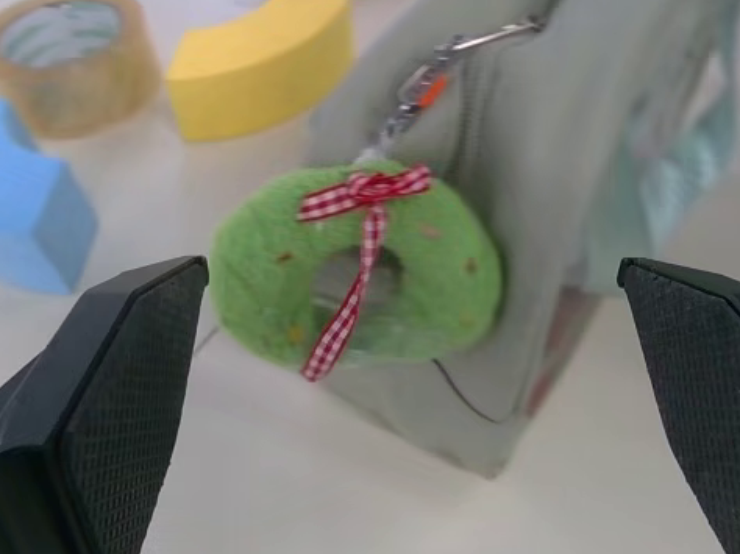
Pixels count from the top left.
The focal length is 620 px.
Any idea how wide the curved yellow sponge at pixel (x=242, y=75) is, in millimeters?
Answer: ~65 millimeters.
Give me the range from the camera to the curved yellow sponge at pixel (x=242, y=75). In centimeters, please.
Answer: ~34.5 centimeters.
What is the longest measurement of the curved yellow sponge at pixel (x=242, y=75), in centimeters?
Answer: ~12.1 centimeters.
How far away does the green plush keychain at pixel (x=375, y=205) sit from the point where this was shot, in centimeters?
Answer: ~14.0 centimeters.
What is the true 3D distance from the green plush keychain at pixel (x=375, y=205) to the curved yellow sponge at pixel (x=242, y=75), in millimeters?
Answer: ~232 millimeters.
